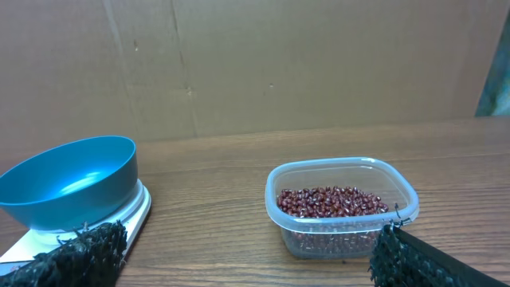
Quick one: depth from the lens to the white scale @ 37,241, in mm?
Roughly 330 mm.
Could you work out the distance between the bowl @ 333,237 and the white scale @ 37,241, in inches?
Best guess: 14.4 in.
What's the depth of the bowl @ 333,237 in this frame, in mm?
264 mm from the camera.
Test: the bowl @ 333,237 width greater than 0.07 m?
yes
